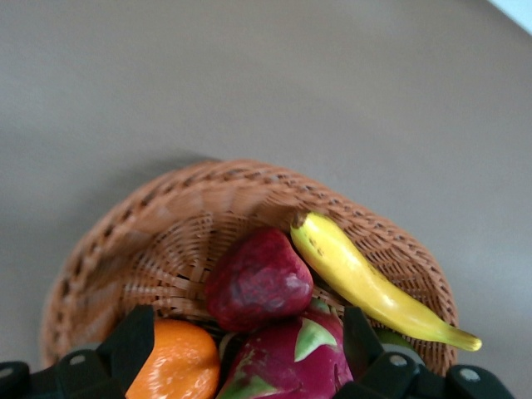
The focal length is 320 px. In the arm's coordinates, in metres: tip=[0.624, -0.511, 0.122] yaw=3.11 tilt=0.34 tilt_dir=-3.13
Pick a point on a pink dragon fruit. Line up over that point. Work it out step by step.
Pink dragon fruit: pixel (291, 357)
Spot straight below the gripper: (223, 287)
Gap right in the image ~ 0.036 m
Gap up in the image ~ -0.041 m
Image right, in the arm's axes = (cos(yaw), sin(yaw)) = (cos(3.11), sin(3.11)) = (-1.000, 0.032)
Image up, in the arm's axes = (-sin(yaw), cos(yaw)) = (-0.032, -1.000)
Move = gap right * image right + gap up * image up = 0.036 * (-1.000, 0.032) + (-0.041) * (-0.032, -1.000) = (-0.035, 0.042) m
Target = tip + move = (0.624, -0.511) + (-0.035, 0.042) = (0.589, -0.469) m
Distance to move = sqrt((-0.035)**2 + 0.042**2) = 0.055 m
Lined up already (within 0.02 m)? 0.055 >= 0.02, so no
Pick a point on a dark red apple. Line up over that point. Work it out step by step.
Dark red apple: pixel (258, 278)
Spot straight below the gripper: (223, 287)
Gap right in the image ~ 0.022 m
Gap up in the image ~ 0.007 m
Image right, in the arm's axes = (cos(yaw), sin(yaw)) = (cos(3.11), sin(3.11)) = (-1.000, 0.032)
Image up, in the arm's axes = (-sin(yaw), cos(yaw)) = (-0.032, -1.000)
Move = gap right * image right + gap up * image up = 0.022 * (-1.000, 0.032) + 0.007 * (-0.032, -1.000) = (-0.022, -0.006) m
Target = tip + move = (0.624, -0.511) + (-0.022, -0.006) = (0.602, -0.517) m
Distance to move = sqrt((-0.022)**2 + (-0.006)**2) = 0.023 m
Lined up already (within 0.02 m)? 0.023 >= 0.02, so no
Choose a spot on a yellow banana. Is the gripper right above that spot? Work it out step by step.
Yellow banana: pixel (366, 283)
Spot straight below the gripper: (223, 287)
Gap right in the image ~ 0.113 m
Gap up in the image ~ -0.010 m
Image right, in the arm's axes = (cos(yaw), sin(yaw)) = (cos(3.11), sin(3.11)) = (-1.000, 0.032)
Image up, in the arm's axes = (-sin(yaw), cos(yaw)) = (-0.032, -1.000)
Move = gap right * image right + gap up * image up = 0.113 * (-1.000, 0.032) + (-0.010) * (-0.032, -1.000) = (-0.113, 0.014) m
Target = tip + move = (0.624, -0.511) + (-0.113, 0.014) = (0.511, -0.497) m
Distance to move = sqrt((-0.113)**2 + 0.014**2) = 0.114 m
Lined up (within 0.02 m)? 0.114 >= 0.02, so no
